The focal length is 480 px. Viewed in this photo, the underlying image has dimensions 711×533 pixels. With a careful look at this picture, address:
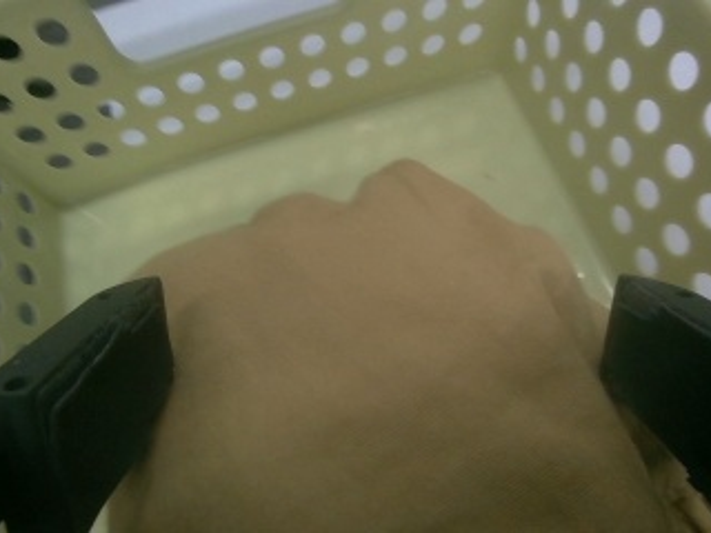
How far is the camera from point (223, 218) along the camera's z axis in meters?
0.188

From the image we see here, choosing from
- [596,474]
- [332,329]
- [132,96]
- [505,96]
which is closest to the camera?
[596,474]

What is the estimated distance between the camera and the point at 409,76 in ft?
0.636

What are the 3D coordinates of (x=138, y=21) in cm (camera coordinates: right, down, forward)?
(-10.5, -11.9, 22.9)

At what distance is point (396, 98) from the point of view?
0.200 metres

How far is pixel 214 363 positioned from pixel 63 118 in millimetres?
116

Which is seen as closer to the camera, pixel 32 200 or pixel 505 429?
pixel 505 429

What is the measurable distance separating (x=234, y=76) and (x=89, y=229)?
86 mm

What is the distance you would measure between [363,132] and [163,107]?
0.077 meters

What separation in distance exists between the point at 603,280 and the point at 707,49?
0.079m

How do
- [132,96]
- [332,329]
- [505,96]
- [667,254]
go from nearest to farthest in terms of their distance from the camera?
[332,329] < [667,254] < [132,96] < [505,96]

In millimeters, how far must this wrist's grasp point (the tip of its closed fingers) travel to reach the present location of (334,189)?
85

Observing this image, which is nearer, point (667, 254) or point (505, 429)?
point (505, 429)

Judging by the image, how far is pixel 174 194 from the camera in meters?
0.193

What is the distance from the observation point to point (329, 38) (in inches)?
6.65

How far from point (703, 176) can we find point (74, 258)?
0.209 meters

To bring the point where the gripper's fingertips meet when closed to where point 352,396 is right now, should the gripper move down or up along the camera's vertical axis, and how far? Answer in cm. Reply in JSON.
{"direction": "down", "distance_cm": 2.0}

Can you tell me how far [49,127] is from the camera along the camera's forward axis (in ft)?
0.536

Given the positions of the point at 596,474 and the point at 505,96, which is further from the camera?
the point at 505,96

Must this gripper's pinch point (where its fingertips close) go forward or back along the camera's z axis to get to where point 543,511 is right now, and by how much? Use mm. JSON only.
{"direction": "back", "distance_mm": 23}

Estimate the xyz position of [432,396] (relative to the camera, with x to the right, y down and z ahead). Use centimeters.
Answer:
(1.6, 2.7, 10.1)

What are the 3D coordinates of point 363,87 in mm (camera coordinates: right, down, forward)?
(3, -71, 191)

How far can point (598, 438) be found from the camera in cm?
9.5

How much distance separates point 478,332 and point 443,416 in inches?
0.84

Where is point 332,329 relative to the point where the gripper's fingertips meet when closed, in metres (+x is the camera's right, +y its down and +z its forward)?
(-0.011, 0.008, 0.003)

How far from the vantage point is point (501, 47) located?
0.629ft

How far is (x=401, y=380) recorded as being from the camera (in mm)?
103
